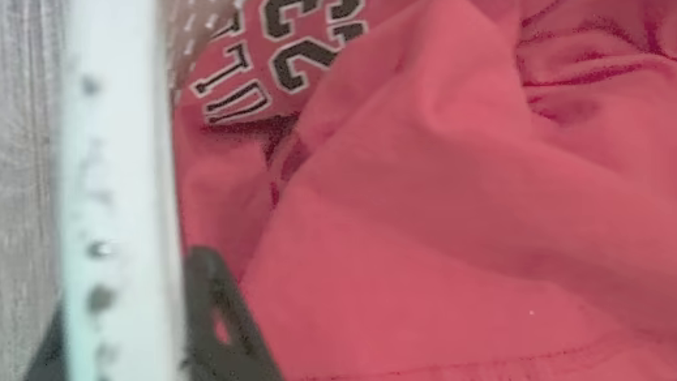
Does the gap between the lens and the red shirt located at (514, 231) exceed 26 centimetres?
no
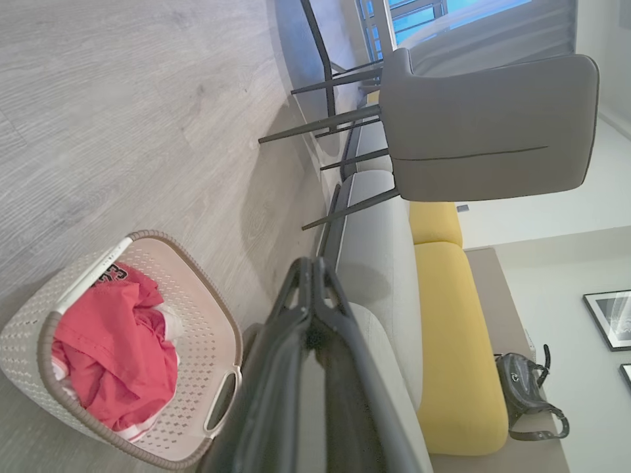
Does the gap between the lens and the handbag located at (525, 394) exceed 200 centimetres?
no
